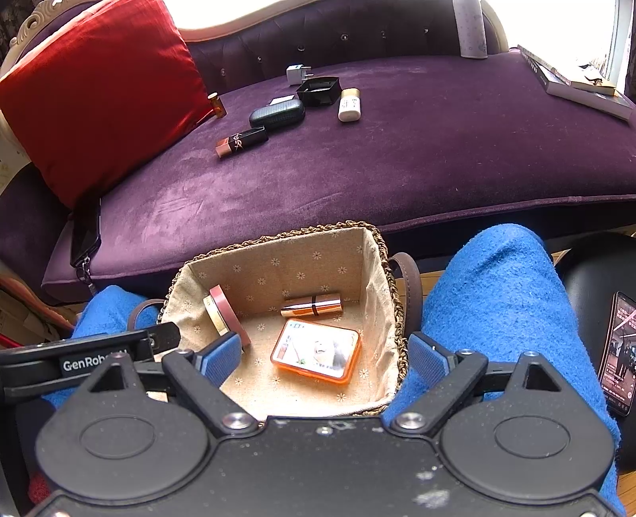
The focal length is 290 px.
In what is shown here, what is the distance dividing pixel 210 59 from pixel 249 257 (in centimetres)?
56.5

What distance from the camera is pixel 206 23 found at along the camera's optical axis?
49.7 cm

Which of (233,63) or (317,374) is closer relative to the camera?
(317,374)

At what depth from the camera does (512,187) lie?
0.925 ft

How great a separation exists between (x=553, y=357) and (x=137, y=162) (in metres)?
0.65

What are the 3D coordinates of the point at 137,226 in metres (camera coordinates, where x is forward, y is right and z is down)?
(0.383, -0.282, -0.054)

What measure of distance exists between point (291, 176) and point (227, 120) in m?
0.26

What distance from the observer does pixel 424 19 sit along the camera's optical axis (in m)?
0.47

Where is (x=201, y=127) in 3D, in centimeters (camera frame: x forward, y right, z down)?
(51.1, -24.5, -26.6)

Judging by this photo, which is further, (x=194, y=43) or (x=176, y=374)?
(x=194, y=43)

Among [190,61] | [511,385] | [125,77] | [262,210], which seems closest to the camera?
[511,385]

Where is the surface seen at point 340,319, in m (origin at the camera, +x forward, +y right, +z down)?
(0.331, 0.016, 0.065)

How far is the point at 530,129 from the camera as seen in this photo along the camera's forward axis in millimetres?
318

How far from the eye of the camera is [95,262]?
1.223 feet

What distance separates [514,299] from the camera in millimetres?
152

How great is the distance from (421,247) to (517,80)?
0.43 meters

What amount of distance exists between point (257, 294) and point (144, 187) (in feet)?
0.98

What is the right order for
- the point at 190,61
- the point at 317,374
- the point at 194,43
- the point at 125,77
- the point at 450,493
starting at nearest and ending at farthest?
the point at 450,493, the point at 317,374, the point at 125,77, the point at 190,61, the point at 194,43

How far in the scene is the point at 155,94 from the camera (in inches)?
17.04

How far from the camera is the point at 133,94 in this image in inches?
15.88

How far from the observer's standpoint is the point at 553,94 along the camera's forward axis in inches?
14.02

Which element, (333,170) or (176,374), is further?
(333,170)

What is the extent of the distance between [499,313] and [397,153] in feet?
0.81
